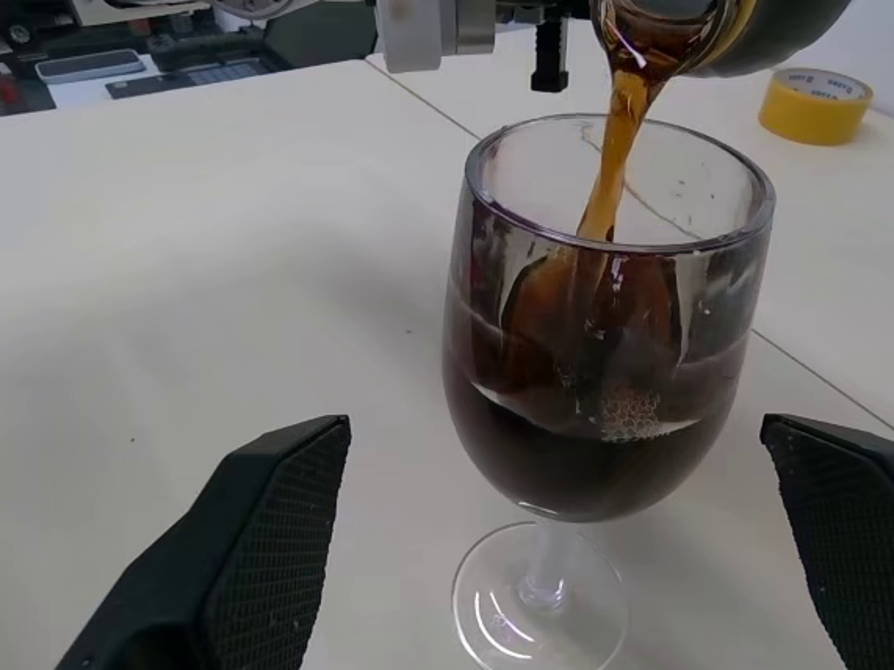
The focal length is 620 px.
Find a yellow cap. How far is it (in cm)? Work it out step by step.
Location: (811, 105)
Endpoints: (767, 91), (859, 121)
Span in the image = sqrt((859 - 767)^2 + (121 - 91)^2) = 97 px
Actual span ≈ 8.2 cm
Distance from the camera = focal length * actual span / span in the image = 620 * 8.2 / 97 = 52.4 cm
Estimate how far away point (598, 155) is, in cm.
14.5
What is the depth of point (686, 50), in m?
0.122
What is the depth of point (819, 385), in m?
0.321
